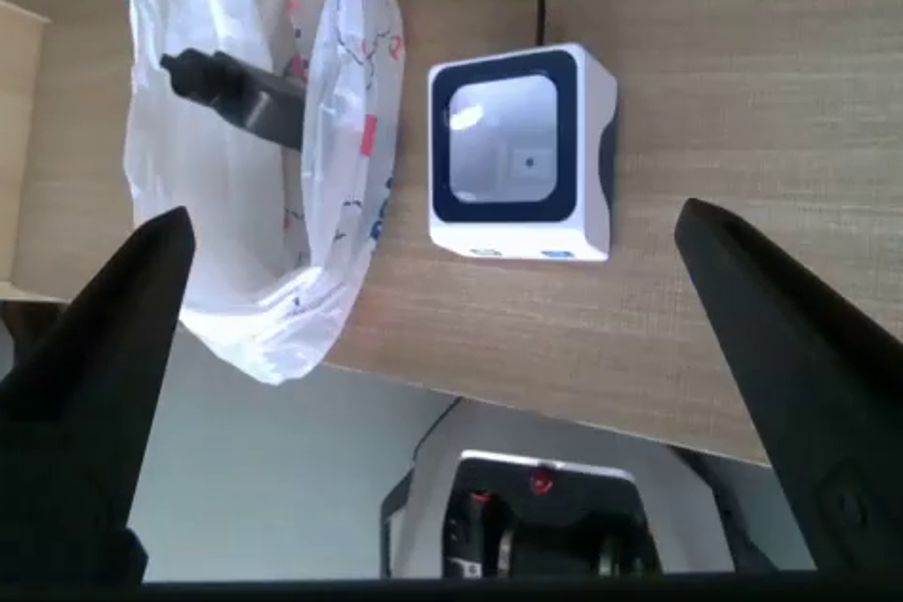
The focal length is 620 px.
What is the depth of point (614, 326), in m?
0.346
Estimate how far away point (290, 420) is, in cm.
146.9
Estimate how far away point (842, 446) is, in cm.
7.9
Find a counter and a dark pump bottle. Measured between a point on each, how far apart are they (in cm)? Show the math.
Counter: at (804, 164), depth: about 30.8 cm
Dark pump bottle: at (233, 92), depth: about 40.1 cm
Offset in the image plane: about 31.3 cm
Depth offset = 40.1 - 30.8 = 9.3 cm
Total distance = sqrt(offset in the image plane^2 + depth offset^2) = sqrt(31.3^2 + 9.3^2) = 32.7 cm
